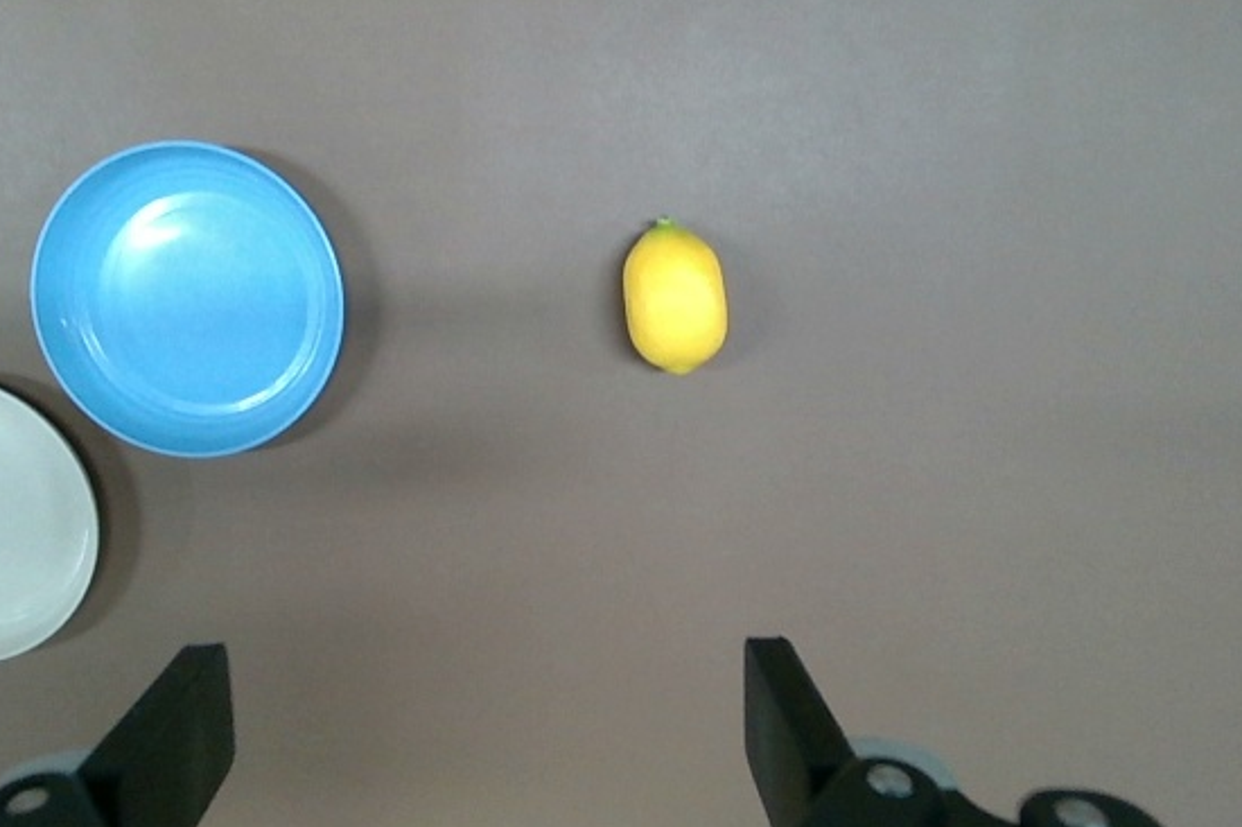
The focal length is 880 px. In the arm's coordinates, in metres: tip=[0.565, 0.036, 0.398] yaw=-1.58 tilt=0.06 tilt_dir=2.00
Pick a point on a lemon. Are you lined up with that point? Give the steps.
Lemon: pixel (674, 297)
Spot straight below the gripper: (556, 338)
Offset right in the image ≈ 0.069 m
Offset up in the image ≈ 0.032 m
Image right, in the arm's axes = (cos(yaw), sin(yaw)) = (cos(-1.58), sin(-1.58)) = (-0.009, -1.000)
Image up, in the arm's axes = (-sin(yaw), cos(yaw)) = (1.000, -0.009)
Move = offset right * image right + offset up * image up = 0.069 * (-0.009, -1.000) + 0.032 * (1.000, -0.009) = (0.031, -0.069) m
Target = tip + move = (0.565, 0.036) + (0.031, -0.069) = (0.596, -0.033) m
Distance to move = sqrt(0.031^2 + (-0.069)^2) = 0.076 m
Lined up (within 0.02 m)? 0.076 >= 0.02, so no
